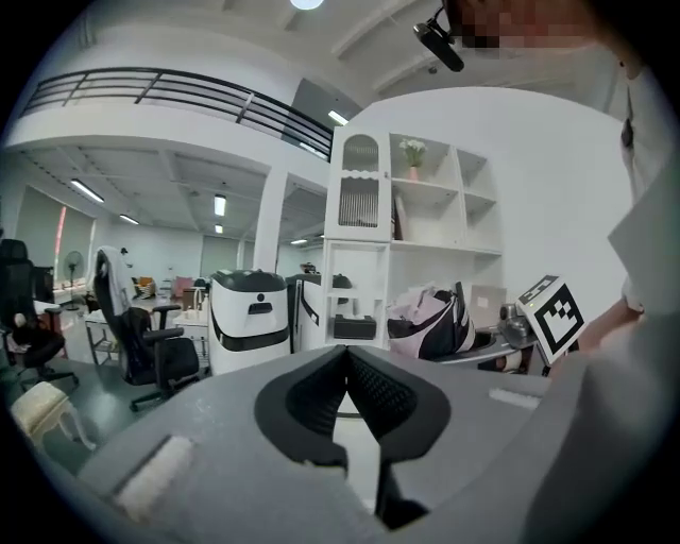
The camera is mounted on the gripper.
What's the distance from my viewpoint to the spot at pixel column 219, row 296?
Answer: 90.0 centimeters.
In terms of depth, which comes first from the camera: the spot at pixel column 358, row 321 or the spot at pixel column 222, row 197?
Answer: The spot at pixel column 358, row 321.
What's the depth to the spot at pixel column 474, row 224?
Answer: 89.4 centimeters.
